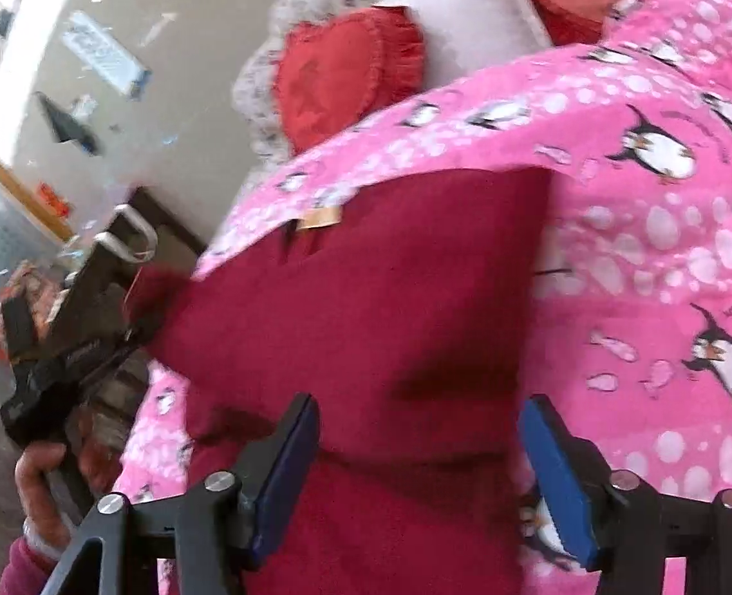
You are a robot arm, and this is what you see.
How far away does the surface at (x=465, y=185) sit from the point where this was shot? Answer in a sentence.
The camera is 227 mm from the surface at (x=465, y=185).
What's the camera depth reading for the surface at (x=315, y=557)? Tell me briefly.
Around 209 mm.
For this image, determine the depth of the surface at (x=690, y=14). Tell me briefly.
Close to 199 mm.
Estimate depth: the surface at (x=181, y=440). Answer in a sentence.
I'd say 415 mm.
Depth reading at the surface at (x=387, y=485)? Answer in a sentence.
I'd estimate 204 mm.
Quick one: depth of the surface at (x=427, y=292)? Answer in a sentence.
The depth is 207 mm.
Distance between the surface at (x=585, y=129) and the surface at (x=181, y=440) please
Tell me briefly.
Approximately 498 mm.
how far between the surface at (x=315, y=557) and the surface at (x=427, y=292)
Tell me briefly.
approx 178 mm
